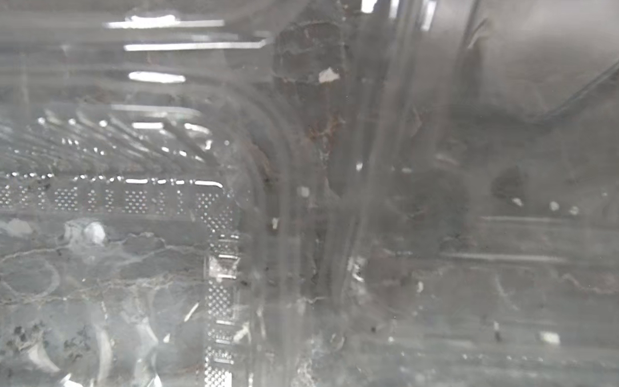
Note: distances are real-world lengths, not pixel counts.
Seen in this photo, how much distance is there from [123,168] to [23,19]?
0.057 m

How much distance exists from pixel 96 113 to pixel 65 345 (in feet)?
0.258

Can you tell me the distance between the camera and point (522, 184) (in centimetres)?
14.8

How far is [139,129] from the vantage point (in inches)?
5.07

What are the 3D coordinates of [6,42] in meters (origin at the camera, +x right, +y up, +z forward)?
(-0.104, 0.048, 0.122)

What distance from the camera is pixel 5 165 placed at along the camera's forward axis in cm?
12.3

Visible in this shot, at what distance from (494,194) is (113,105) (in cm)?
13.8

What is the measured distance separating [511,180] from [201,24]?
0.397ft

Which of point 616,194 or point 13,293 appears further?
point 616,194

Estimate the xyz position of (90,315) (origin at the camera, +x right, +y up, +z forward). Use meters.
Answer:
(-0.079, -0.041, 0.129)

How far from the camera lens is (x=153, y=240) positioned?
0.131 metres

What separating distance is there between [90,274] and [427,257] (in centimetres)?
12.1

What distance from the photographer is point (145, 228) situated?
130mm

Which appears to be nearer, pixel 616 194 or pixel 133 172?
pixel 133 172

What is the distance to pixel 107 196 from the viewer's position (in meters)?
0.128

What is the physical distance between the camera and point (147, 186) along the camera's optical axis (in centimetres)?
13.0

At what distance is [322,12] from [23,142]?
11.2 cm

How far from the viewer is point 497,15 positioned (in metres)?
0.144

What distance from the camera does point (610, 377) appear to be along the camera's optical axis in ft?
0.508

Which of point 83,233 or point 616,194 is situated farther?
point 616,194

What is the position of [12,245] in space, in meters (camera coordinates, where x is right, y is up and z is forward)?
(-0.106, -0.017, 0.124)
